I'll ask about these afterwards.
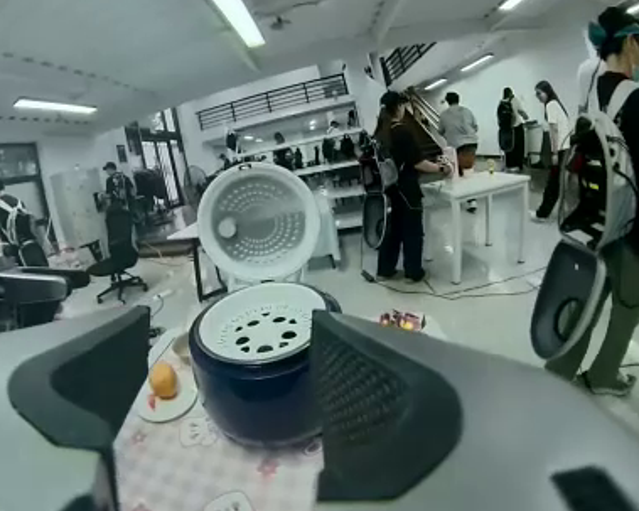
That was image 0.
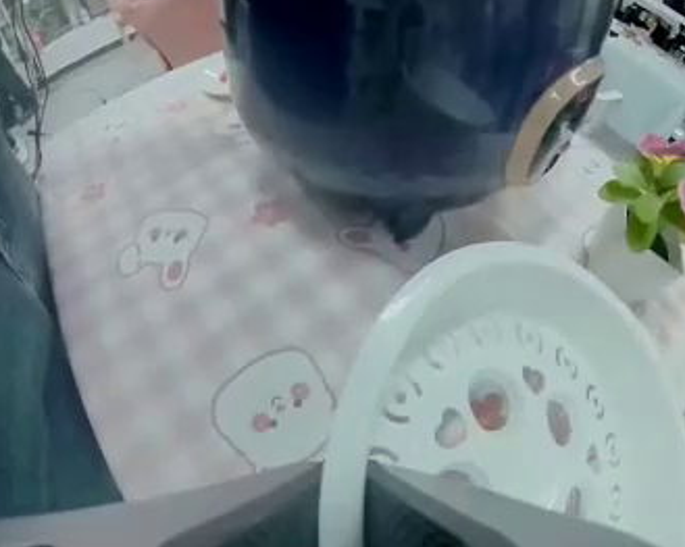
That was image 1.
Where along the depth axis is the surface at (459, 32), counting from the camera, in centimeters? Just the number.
12
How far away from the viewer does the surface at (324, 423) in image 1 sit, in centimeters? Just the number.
19
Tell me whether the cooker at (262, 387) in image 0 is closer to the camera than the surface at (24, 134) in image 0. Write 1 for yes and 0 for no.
1
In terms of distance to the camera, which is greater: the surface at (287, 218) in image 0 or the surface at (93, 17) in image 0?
surface at (93, 17) in image 0
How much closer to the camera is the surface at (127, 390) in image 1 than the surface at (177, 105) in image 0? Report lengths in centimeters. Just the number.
297
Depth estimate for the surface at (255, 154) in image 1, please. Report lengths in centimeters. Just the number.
33
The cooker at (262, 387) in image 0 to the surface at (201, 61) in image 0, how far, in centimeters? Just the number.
382
